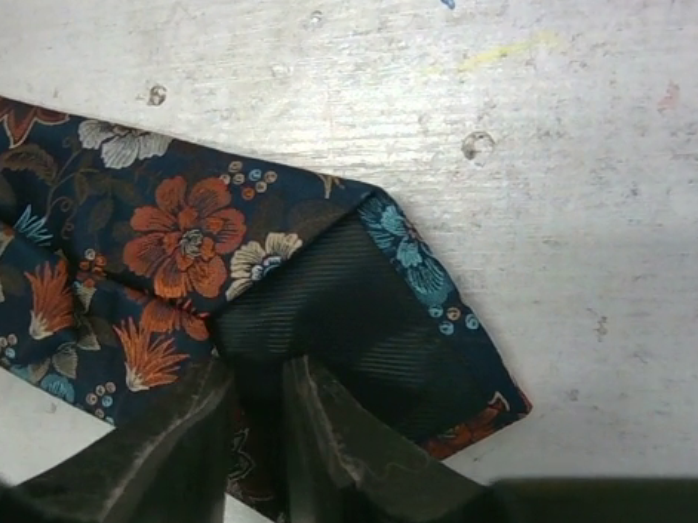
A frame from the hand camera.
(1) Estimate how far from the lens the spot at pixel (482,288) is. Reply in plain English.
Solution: The estimated depth of the spot at pixel (482,288) from the camera is 142 mm.
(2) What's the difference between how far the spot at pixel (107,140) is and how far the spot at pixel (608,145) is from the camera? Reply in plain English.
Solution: Depth-wise, the spot at pixel (107,140) exceeds the spot at pixel (608,145) by 21 mm.
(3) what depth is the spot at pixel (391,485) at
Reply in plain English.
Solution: The depth of the spot at pixel (391,485) is 75 mm.
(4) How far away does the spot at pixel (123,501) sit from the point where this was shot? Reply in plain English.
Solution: In this image, the depth of the spot at pixel (123,501) is roughly 63 mm.
